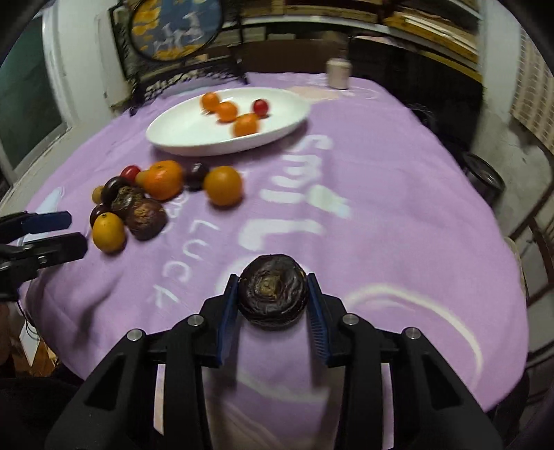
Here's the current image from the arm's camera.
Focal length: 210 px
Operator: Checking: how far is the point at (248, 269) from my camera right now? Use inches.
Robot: 4.5 inches
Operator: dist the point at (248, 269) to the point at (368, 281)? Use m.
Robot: 0.083 metres
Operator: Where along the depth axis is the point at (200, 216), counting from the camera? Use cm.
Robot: 18.8 centimetres
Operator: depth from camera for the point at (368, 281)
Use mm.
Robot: 134 millimetres
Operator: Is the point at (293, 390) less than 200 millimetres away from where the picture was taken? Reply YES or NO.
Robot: YES
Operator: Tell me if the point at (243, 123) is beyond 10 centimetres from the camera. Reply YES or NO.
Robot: YES
